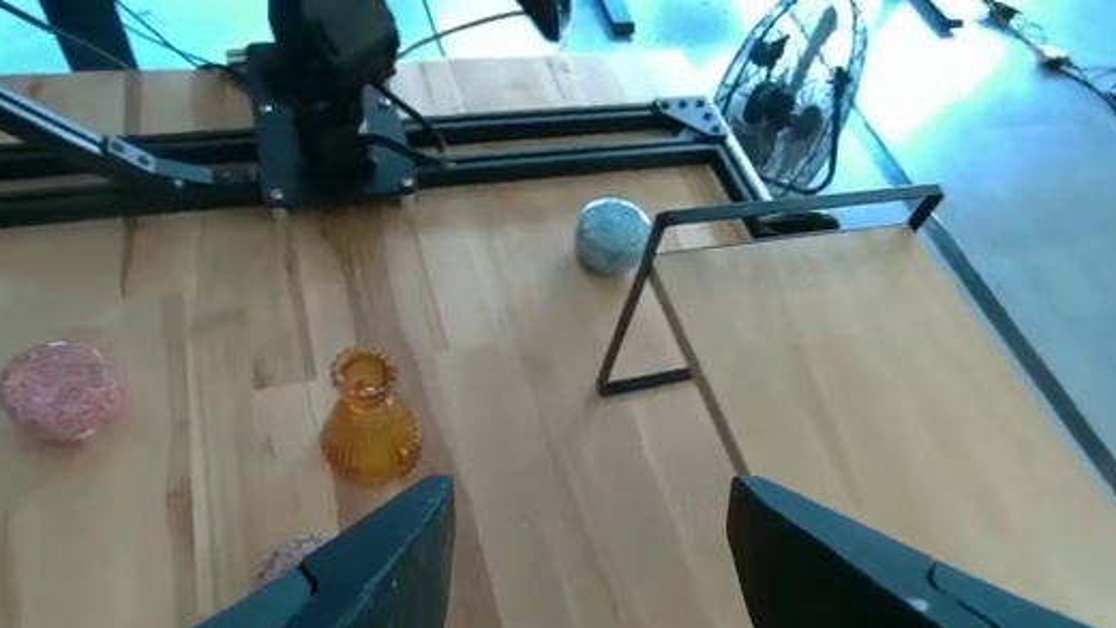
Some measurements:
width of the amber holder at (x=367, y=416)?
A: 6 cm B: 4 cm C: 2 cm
A
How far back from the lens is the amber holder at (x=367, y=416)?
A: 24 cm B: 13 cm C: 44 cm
C
